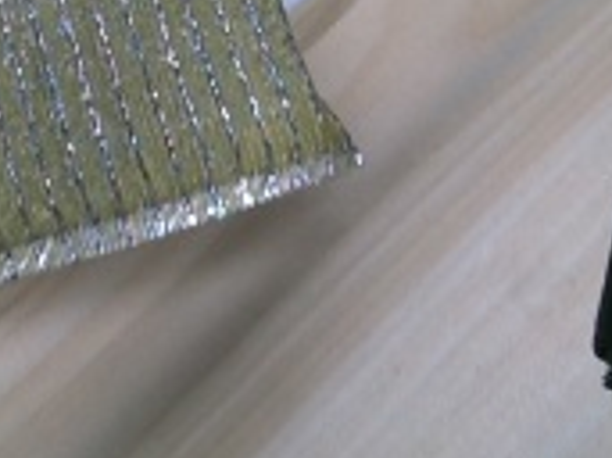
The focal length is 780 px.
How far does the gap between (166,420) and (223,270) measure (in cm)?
3.6

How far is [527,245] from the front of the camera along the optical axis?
0.634ft

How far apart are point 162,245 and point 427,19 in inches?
3.37

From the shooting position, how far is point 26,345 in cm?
17.5

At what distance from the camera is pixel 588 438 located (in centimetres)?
18.9

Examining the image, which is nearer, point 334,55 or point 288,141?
point 288,141

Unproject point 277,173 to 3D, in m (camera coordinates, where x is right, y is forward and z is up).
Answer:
(-0.006, 0.153, 0.011)

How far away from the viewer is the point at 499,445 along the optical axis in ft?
0.61

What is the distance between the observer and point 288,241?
186 millimetres

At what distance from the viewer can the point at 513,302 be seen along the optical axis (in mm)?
191

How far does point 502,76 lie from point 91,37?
0.10 metres

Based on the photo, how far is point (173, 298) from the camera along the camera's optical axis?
181 mm

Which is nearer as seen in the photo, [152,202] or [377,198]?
[152,202]

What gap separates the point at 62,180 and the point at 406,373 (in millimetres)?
89

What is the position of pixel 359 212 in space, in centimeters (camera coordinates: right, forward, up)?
(1.2, 18.9, 0.4)

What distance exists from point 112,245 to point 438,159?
3.31 inches

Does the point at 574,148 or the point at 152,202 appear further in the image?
the point at 574,148

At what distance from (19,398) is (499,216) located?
119 millimetres

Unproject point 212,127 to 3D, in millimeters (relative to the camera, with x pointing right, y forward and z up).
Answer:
(-18, 152, 20)

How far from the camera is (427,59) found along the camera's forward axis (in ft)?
0.64

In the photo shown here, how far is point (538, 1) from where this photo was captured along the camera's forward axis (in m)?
0.20
